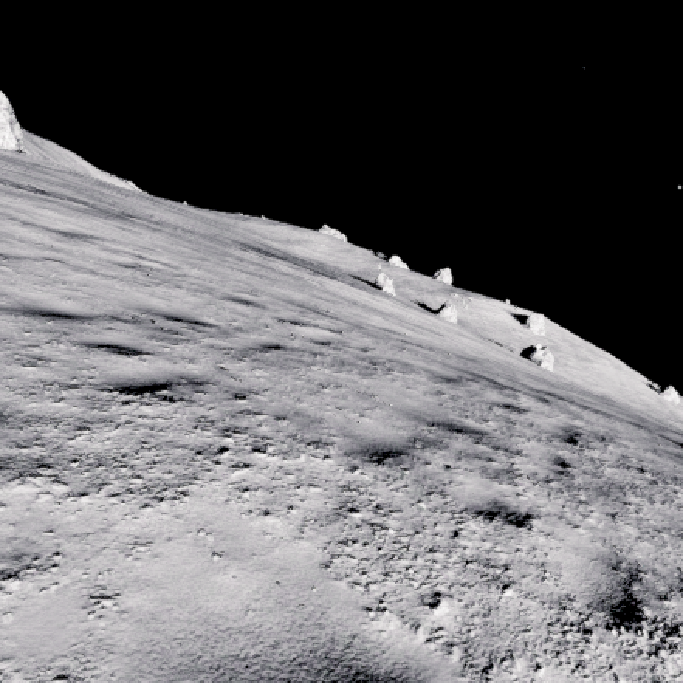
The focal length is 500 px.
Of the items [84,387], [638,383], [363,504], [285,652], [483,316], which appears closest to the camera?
[285,652]

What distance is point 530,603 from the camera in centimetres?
305

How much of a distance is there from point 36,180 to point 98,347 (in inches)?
607

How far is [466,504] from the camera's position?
404 centimetres

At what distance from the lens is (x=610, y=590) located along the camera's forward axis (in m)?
3.41

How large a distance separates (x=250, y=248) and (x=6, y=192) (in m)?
9.26

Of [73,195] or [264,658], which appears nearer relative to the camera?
[264,658]

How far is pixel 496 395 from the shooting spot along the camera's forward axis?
27.7 ft

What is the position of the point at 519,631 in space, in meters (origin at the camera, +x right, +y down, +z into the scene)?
(1.04, 1.69, 2.79)

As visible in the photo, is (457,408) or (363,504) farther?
(457,408)

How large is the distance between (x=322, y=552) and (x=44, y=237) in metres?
9.25

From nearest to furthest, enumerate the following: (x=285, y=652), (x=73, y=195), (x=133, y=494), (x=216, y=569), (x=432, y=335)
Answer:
(x=285, y=652) < (x=216, y=569) < (x=133, y=494) < (x=432, y=335) < (x=73, y=195)

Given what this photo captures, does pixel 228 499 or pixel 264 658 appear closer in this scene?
pixel 264 658

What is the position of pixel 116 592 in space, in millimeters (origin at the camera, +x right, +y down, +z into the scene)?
(-1049, 1184, 2330)

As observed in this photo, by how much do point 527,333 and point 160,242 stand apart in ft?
213

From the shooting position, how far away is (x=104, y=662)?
2.00m

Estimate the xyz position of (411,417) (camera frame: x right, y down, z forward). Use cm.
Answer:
(84, 91, 581)

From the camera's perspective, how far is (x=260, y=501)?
3.29m

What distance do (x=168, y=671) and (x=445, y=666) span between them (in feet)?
4.34

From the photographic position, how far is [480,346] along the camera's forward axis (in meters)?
18.2

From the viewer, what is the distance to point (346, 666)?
2.27 m

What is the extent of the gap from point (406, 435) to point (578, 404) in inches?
295

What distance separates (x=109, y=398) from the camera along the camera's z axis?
13.5 feet
